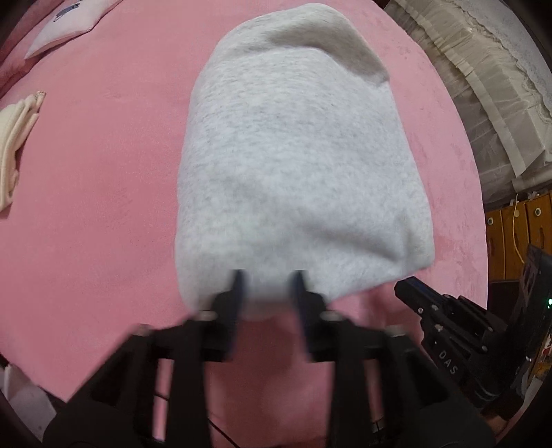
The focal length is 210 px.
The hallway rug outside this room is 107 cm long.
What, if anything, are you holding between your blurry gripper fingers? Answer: Nothing appears to be held between the gripper fingers.
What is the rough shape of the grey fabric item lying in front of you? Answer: Roughly a rounded rectangle
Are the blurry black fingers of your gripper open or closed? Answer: Open, with a gap between
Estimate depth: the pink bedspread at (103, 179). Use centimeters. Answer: about 20.2 cm
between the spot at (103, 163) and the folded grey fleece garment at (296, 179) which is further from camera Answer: the spot at (103, 163)
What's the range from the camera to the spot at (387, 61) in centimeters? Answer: about 33.5 cm
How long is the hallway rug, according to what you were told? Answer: The hallway rug is 107 cm long.
